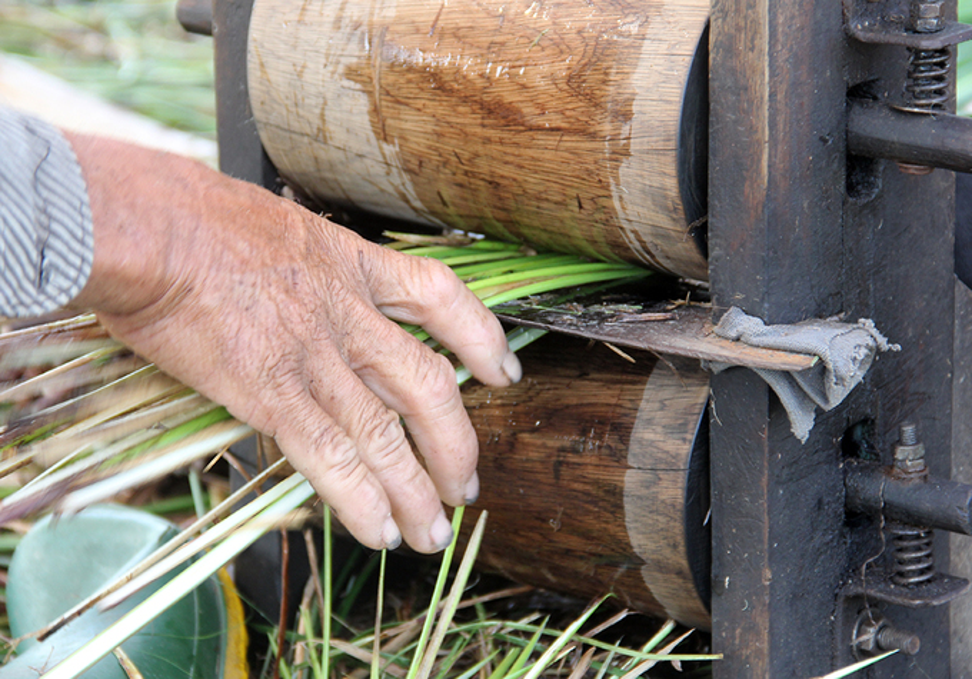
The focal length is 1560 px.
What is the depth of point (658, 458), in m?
0.706
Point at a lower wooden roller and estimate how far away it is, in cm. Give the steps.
Position in the image: (598, 476)
Opposite edges: (532, 348), (692, 625)
Size in pixels = sqrt((692 - 532)^2 + (625 - 348)^2) = 320 px
True size ≈ 15.1 cm
Depth = focal length * true size / size in pixels = 1560 * 15.1 / 320 = 73.6 cm
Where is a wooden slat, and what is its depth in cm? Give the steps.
Position in the image: (669, 339)
Opposite edges: (501, 313), (815, 359)
Size in pixels = sqrt((815 - 501)^2 + (359 - 313)^2) = 317 px
True size ≈ 13.6 cm
Depth = focal length * true size / size in pixels = 1560 * 13.6 / 317 = 66.9 cm
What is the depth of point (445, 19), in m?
0.735
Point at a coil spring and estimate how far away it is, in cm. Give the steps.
Position in the image: (928, 79)
Opposite edges: (925, 110), (931, 50)
Size in pixels = sqrt((931 - 925)^2 + (110 - 50)^2) = 60 px
True size ≈ 2.5 cm
Depth = focal length * true size / size in pixels = 1560 * 2.5 / 60 = 65.0 cm
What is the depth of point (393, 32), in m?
0.756
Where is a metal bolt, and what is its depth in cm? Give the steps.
Position in the image: (881, 636)
Opposite edges: (854, 631), (921, 646)
Size in pixels = sqrt((921 - 854)^2 + (646 - 631)^2) = 69 px
True size ≈ 3.2 cm
Depth = focal length * true size / size in pixels = 1560 * 3.2 / 69 = 72.3 cm
